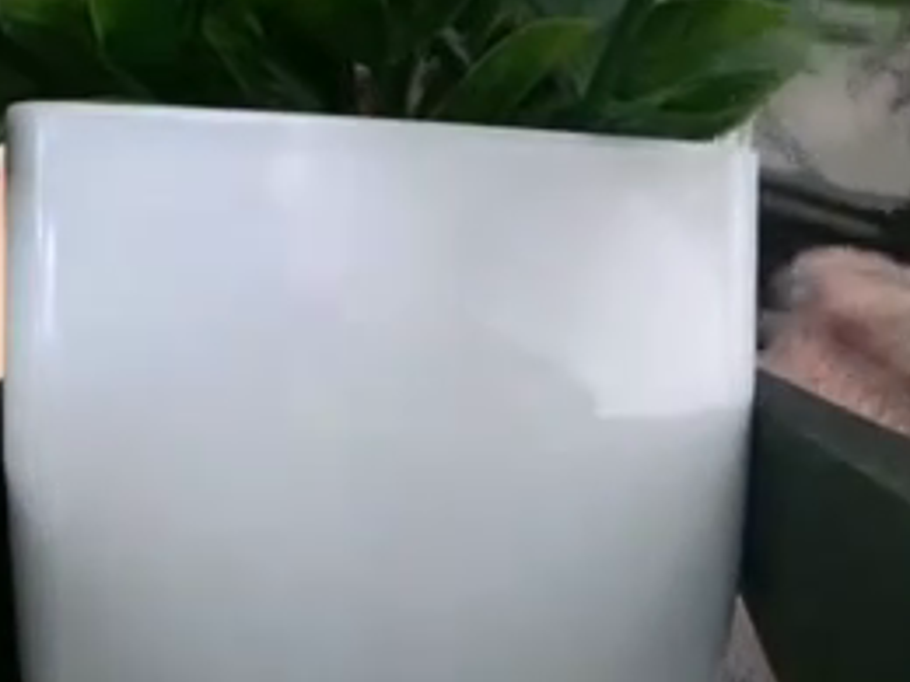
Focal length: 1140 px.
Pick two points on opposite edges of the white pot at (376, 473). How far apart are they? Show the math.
Real size: about 5.7 cm
Edge pixels: (8, 479), (743, 479)
Size in pixels = 743 - 8 = 735 px
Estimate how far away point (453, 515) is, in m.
0.079
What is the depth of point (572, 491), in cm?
8.1
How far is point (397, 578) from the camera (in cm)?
7.9
